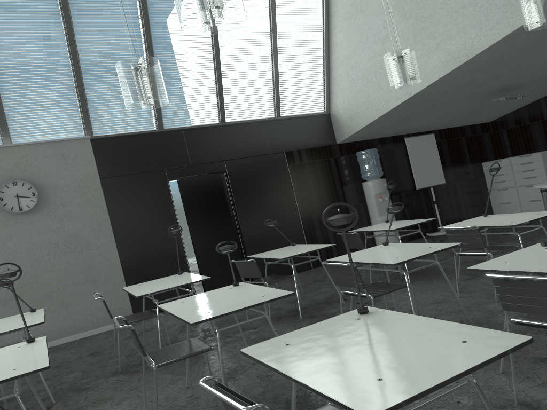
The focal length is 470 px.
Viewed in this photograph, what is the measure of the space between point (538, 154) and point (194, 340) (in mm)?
7887

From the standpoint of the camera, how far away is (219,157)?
725cm

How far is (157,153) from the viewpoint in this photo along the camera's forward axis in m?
6.83

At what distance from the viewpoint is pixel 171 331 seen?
17.8ft

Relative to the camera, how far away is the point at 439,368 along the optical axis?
1.48 meters

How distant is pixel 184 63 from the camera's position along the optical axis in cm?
688

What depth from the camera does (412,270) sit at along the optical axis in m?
3.58

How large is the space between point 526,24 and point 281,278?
3.26 meters

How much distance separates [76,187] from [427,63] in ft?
15.9

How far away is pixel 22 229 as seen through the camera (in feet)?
19.0

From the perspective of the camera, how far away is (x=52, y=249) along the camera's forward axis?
233 inches

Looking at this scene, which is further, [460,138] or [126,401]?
[460,138]

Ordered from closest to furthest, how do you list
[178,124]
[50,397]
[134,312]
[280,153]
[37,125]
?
[50,397] < [37,125] < [134,312] < [178,124] < [280,153]

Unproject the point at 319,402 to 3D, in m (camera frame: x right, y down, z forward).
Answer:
(0.28, 1.21, 2.91)

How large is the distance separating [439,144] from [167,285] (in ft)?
22.3

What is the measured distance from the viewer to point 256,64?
742 cm

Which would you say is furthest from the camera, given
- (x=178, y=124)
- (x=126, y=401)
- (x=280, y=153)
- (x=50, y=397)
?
(x=280, y=153)

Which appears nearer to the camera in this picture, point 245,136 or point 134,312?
point 134,312

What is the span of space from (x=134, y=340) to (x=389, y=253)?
6.74ft

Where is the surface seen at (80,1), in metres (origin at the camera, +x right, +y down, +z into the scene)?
(-2.45, -2.58, 6.02)

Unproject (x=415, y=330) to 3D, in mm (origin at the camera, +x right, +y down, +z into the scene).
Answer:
(560, 492, 1862)

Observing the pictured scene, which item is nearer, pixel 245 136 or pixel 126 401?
pixel 126 401

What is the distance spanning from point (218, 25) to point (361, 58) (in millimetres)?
5030
